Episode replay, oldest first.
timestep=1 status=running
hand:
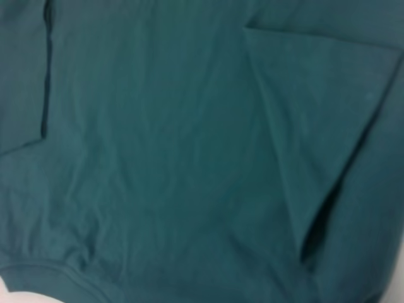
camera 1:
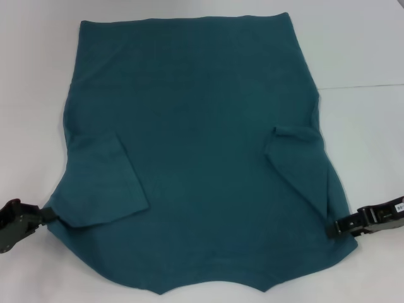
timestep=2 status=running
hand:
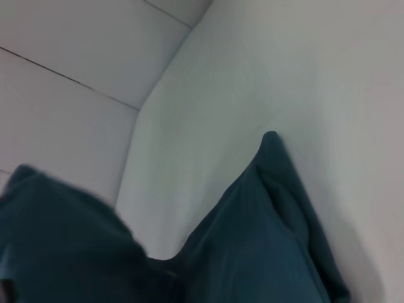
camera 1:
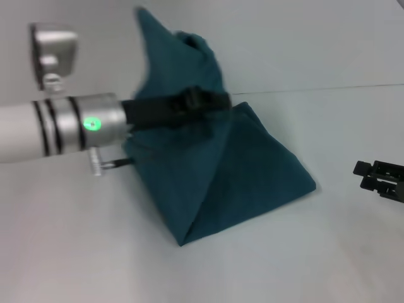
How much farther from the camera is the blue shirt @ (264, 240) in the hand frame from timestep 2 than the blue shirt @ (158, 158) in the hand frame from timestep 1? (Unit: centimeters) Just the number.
8.9
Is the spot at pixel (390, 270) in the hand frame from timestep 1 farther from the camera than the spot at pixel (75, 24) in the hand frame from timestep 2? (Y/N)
N.
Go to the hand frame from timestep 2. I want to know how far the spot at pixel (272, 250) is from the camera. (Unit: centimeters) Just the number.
36.2
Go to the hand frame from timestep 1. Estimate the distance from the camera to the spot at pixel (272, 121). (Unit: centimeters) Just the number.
24.0
